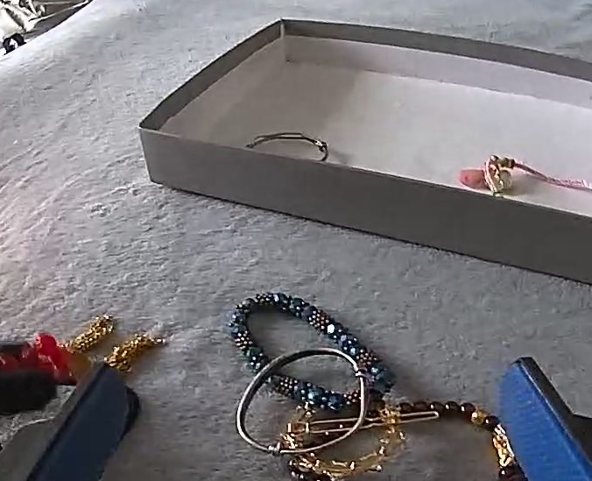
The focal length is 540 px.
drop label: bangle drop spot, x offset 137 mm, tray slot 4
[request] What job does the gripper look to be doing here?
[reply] It looks like it's sorting jewellery, probably moving pieces between the cloth and the box.
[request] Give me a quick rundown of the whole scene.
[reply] A shallow grey box with a white inside sits on a pale grey fuzzy cloth, holding a thin metal bangle and a pink corded piece with a gold-coloured bit. In front of it are a blue beaded bracelet, a silver bangle and a tangle of gold and dark beads, with a red item and gold tassel-like pieces to the left. Blue-padded gripper jaws show at the bottom left and right.
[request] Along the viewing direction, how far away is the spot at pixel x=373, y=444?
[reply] 6.7 inches
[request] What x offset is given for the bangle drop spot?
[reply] The x offset is 137 mm.
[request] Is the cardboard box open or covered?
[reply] It's open at the top, with no lid on it.
